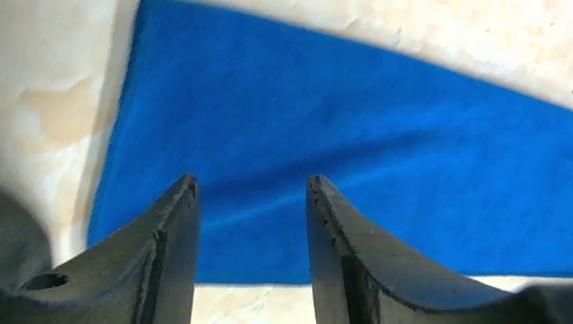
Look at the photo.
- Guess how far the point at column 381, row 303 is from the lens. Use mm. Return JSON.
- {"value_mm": 67}
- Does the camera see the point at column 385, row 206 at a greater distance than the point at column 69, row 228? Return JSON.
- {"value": true}
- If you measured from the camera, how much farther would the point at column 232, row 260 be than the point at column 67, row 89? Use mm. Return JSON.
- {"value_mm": 72}
